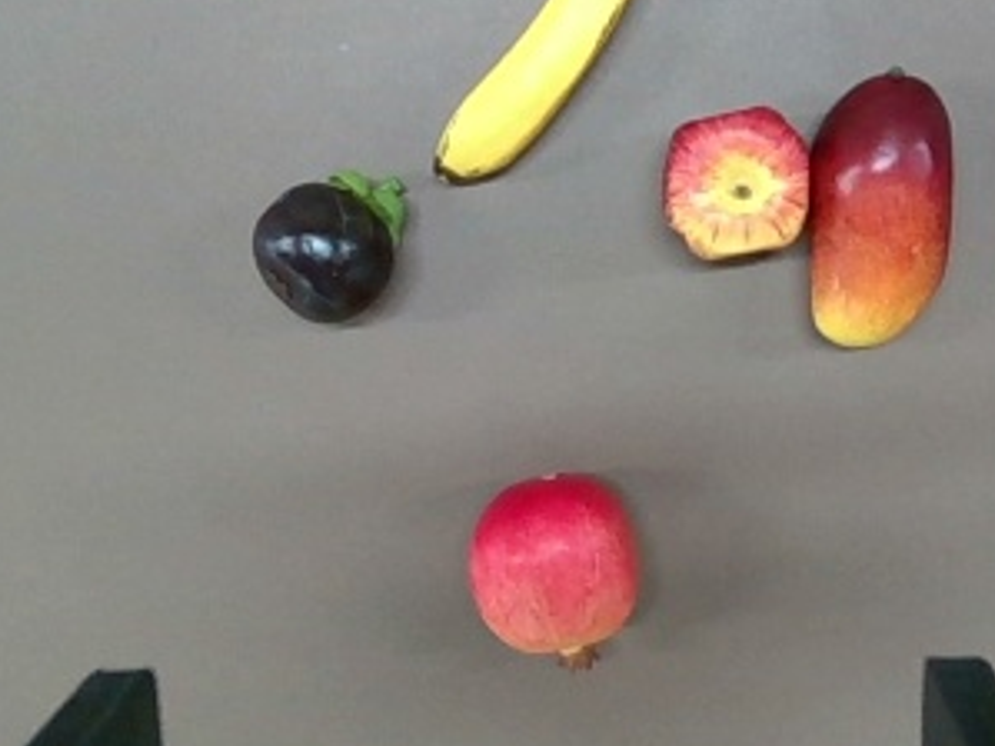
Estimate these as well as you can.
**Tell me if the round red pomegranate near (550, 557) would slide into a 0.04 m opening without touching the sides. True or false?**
false

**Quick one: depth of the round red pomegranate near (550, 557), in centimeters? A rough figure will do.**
The camera sees the round red pomegranate near (550, 557) at a depth of 56 cm.

